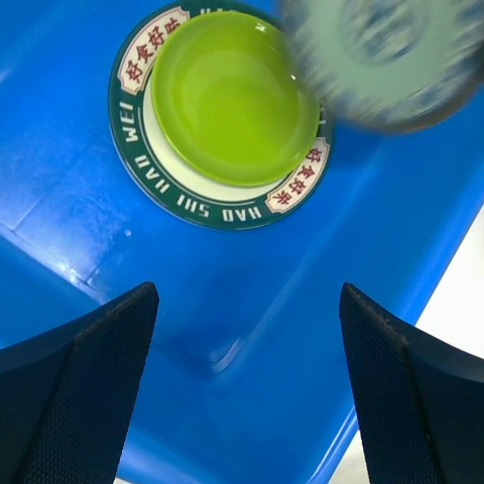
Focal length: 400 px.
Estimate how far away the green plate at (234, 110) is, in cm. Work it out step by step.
Actual span ≈ 14.9 cm
Edge pixels: (190, 19), (273, 181)
Apparent span = √((273 − 190)² + (181 − 19)²) = 182 px
Distance = focal length × actual span / apparent span = 400 × 14.9 / 182 = 32.7 cm
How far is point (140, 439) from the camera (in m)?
0.205
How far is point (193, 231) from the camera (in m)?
0.354
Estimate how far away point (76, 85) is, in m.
0.324
